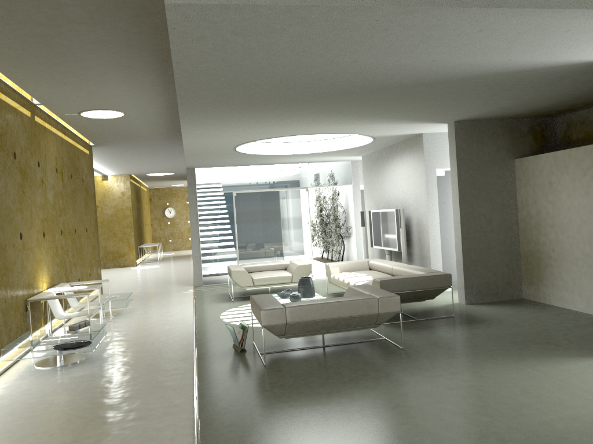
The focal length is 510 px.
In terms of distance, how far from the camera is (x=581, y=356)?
4772 mm

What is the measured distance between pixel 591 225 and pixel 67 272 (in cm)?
778

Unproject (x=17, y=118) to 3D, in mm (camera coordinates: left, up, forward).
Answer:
(3553, 1324, 6543)

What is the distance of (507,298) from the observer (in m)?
7.68

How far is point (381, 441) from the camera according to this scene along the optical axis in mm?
3299

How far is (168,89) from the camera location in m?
6.98

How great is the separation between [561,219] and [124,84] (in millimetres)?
5973

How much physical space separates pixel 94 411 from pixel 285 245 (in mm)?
8085

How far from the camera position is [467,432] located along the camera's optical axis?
3.35 metres

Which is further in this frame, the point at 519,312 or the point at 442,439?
the point at 519,312

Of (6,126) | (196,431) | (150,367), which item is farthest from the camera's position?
(6,126)

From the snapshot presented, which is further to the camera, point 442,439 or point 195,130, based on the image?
point 195,130

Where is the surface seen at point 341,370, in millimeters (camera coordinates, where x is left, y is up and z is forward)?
(-421, -1399, 4818)

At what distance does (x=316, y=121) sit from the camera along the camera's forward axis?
22.3 ft

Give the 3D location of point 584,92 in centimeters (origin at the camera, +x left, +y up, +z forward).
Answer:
(-340, 153, 605)

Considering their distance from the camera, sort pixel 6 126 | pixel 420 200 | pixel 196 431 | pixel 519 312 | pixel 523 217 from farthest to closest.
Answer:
pixel 420 200 > pixel 523 217 > pixel 519 312 > pixel 6 126 > pixel 196 431

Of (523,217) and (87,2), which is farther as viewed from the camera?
(523,217)

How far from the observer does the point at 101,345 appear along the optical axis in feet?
21.3

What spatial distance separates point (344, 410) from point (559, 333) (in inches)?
121

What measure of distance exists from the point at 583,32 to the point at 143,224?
20.5 metres

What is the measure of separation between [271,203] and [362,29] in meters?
8.68

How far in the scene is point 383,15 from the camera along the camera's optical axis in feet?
10.5

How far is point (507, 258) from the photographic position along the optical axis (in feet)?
25.2
